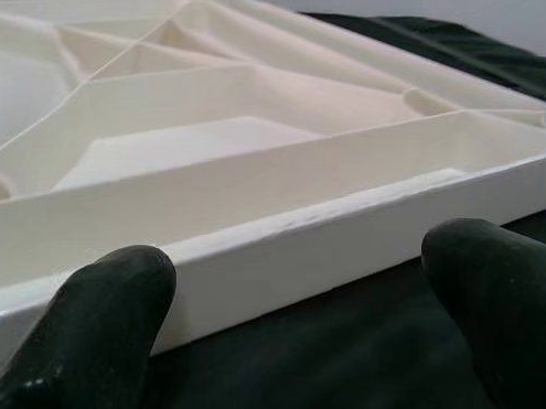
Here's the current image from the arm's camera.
Is it the case that the point at column 399, row 25 lies farther from the camera than the point at column 493, row 249? yes
the point at column 270, row 344 or the point at column 162, row 299 nearer to camera the point at column 162, row 299
Looking at this photo, what's the depth of the point at column 143, row 345 (centimeters)? 8.1 cm
